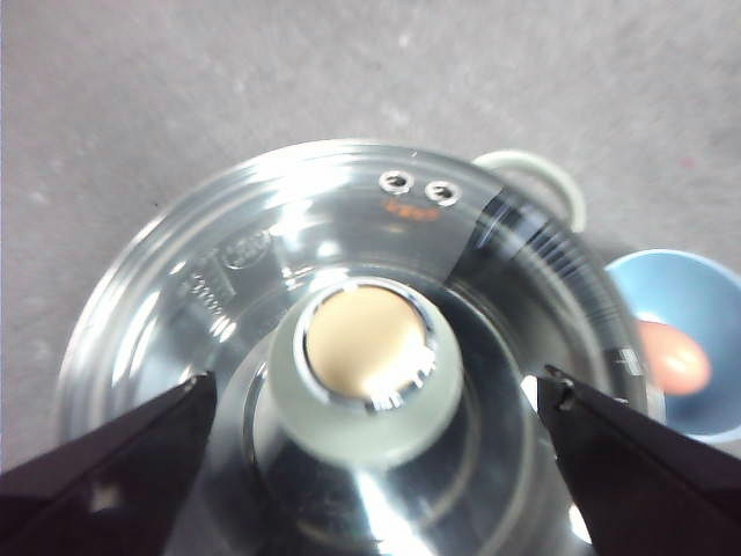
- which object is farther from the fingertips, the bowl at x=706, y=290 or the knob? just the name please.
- the bowl
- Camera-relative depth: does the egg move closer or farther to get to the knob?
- closer
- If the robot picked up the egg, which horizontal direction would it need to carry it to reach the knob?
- left
